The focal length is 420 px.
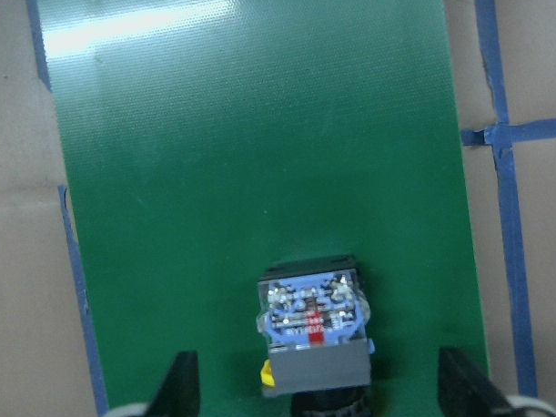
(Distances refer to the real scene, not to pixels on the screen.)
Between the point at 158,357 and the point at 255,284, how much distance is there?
1.94 inches

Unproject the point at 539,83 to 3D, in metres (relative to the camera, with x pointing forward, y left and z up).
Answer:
(0.216, -0.135, 0.065)

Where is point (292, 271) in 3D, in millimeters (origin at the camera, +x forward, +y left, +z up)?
(150, -5, -23)

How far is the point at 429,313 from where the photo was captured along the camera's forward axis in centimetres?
15.9

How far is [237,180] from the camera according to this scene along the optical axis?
0.163 meters

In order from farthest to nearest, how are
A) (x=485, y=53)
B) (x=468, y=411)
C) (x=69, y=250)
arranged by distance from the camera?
(x=69, y=250)
(x=485, y=53)
(x=468, y=411)

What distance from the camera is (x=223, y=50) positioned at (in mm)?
160

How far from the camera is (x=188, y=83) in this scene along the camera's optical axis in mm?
162

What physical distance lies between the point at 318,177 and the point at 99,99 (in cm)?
9.0

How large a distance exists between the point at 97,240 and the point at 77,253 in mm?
92

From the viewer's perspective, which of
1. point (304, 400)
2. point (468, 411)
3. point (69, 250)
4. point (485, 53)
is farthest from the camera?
point (69, 250)

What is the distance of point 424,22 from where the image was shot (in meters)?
0.152

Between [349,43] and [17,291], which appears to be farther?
[17,291]

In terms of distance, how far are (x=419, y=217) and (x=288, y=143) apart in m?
0.056

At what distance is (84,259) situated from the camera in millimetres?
169

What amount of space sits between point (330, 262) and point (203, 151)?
0.210 feet

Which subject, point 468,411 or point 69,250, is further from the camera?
point 69,250

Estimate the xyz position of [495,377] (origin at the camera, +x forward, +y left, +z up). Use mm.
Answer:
(229, -119, -93)

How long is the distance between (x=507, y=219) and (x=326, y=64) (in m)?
0.136

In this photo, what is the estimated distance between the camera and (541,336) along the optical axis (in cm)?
22.5

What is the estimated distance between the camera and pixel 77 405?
0.831ft

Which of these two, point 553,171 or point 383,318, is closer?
point 383,318

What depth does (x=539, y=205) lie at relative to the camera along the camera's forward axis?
0.220 meters
